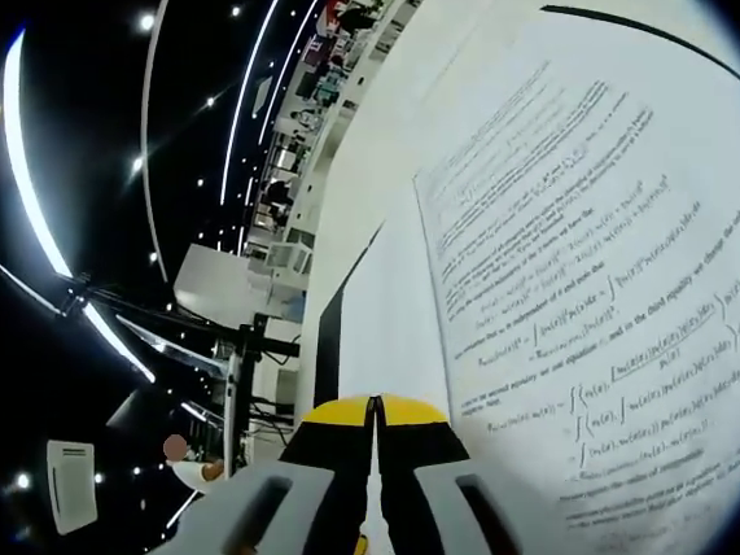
[request] What distance is the text at (565,311) from the camera at in centimetres? Digits only.
[reply] 7.5
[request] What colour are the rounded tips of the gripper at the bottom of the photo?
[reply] The rounded tips of the gripper are yellow.
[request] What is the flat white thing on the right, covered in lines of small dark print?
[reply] A printed page
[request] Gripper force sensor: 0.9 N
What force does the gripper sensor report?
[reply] 0.9 N
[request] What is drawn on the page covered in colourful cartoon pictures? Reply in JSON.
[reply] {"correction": "The page has no colourful cartoon pictures; it is printed with dark text and mathematical equations."}
